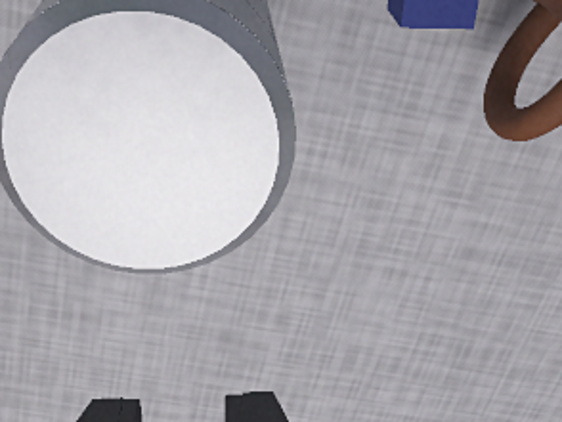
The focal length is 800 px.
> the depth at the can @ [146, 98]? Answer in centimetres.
16.4 cm
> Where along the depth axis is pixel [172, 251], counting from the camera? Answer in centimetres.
18.1 cm
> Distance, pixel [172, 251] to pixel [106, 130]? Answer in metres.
0.032 m
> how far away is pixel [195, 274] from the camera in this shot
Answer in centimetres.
32.7 cm
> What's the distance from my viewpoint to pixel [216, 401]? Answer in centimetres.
36.0 cm
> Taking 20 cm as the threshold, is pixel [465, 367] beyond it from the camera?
yes
